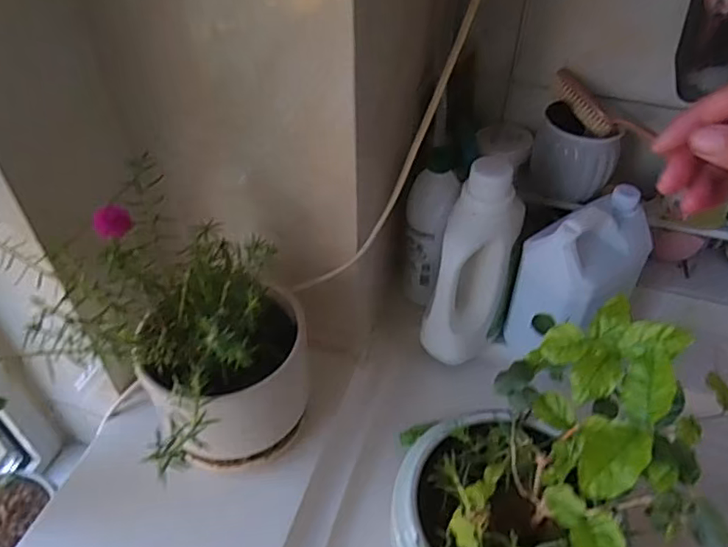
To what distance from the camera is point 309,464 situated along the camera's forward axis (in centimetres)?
65.0

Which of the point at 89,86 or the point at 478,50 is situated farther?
the point at 478,50

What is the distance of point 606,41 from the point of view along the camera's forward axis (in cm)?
70.7

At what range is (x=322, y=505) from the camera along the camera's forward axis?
0.628 metres

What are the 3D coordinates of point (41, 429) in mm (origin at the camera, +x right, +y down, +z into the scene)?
(-434, 210, 803)

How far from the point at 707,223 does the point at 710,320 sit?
0.136 metres

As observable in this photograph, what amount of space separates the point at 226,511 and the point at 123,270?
0.280 metres

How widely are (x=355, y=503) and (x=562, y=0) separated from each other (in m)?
0.641

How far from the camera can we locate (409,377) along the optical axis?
0.750 m

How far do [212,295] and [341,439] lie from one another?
245 millimetres

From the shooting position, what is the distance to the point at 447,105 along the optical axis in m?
0.753

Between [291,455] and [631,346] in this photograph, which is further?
[291,455]

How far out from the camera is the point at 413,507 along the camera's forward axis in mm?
476

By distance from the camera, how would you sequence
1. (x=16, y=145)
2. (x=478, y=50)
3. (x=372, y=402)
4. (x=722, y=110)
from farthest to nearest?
(x=478, y=50)
(x=372, y=402)
(x=16, y=145)
(x=722, y=110)

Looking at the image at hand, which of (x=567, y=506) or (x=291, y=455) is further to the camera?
(x=291, y=455)

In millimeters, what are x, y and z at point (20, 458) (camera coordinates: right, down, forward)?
(-467, 253, 815)

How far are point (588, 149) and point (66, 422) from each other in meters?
0.804

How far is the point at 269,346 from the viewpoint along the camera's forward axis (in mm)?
614

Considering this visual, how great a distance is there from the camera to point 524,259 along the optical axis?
0.681m

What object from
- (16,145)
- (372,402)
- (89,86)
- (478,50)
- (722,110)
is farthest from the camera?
(478,50)

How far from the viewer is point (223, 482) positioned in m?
0.629

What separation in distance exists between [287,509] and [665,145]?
50.6cm

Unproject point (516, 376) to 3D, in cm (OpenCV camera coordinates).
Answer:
(10.0, 6.7, 38.1)
